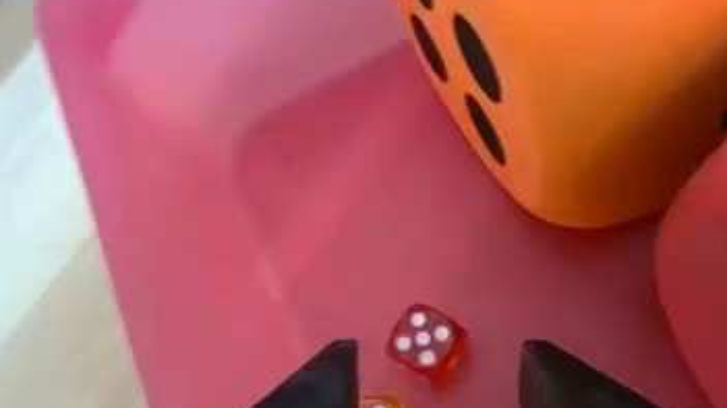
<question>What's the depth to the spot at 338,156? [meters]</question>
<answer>0.197 m</answer>
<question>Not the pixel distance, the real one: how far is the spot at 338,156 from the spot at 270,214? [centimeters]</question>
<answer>2.6 cm</answer>
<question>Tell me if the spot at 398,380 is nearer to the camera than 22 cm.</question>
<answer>yes</answer>
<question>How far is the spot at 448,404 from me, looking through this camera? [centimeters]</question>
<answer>16.0 cm</answer>
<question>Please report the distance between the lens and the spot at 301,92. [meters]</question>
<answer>0.210 m</answer>
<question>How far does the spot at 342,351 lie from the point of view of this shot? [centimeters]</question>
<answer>9.9 cm</answer>
